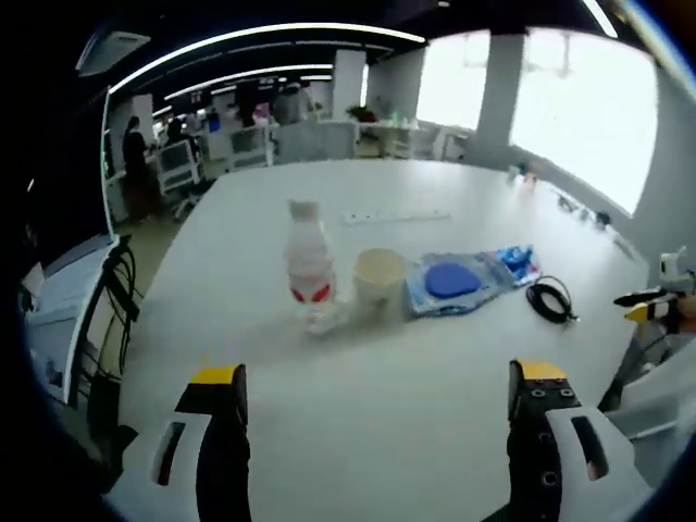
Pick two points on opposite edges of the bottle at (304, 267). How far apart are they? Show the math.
Real size: about 4.8 cm
Edges: (287, 270), (333, 263)
Apparent size = sqrt((333 - 287)^2 + (270 - 263)^2) = 47 px
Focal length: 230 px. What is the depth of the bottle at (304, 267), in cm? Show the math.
Distance from the camera = focal length * real size / apparent size = 230 * 4.8 / 47 = 23.5 cm
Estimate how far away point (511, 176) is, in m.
1.15
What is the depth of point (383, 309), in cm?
32.0
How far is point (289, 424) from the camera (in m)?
0.20
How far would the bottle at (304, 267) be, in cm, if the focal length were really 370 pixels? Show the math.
Distance from the camera = focal length * real size / apparent size = 370 * 4.8 / 47 = 37.8 cm
